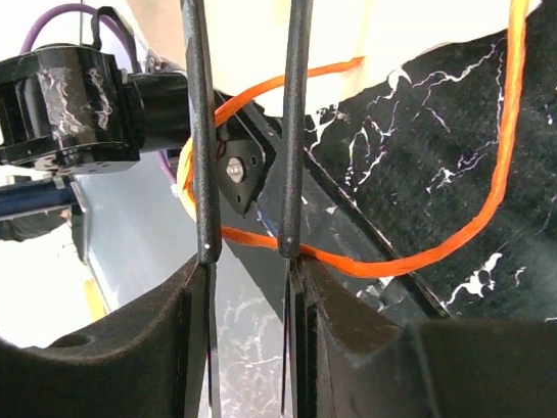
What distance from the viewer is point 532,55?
0.172m

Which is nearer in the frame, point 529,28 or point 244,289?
point 529,28

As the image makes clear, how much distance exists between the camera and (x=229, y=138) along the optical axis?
0.350 meters

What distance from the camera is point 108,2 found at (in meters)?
0.494

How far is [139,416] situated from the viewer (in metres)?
0.066

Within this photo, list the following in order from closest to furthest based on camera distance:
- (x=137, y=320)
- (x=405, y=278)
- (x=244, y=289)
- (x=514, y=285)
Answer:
(x=137, y=320) → (x=514, y=285) → (x=405, y=278) → (x=244, y=289)

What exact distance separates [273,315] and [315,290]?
0.860ft

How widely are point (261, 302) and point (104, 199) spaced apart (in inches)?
15.52

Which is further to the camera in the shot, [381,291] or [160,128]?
[160,128]

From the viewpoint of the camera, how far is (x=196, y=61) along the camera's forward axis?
12.4cm

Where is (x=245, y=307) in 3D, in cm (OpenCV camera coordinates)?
(-2.9, 8.5, 38.6)

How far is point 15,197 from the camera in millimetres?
732

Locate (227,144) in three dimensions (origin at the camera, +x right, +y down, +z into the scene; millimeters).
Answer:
(-41, -51, 354)

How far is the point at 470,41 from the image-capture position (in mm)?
190

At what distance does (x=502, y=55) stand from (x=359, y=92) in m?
0.078

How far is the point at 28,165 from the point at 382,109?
0.743ft

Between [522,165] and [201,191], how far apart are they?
0.135m

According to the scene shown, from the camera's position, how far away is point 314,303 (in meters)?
0.096

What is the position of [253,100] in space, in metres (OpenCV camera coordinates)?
(-0.018, -0.078, 0.319)

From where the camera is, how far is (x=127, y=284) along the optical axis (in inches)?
25.69

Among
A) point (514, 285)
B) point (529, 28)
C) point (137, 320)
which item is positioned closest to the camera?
point (137, 320)

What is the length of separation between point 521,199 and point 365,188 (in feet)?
0.280

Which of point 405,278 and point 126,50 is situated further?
point 126,50
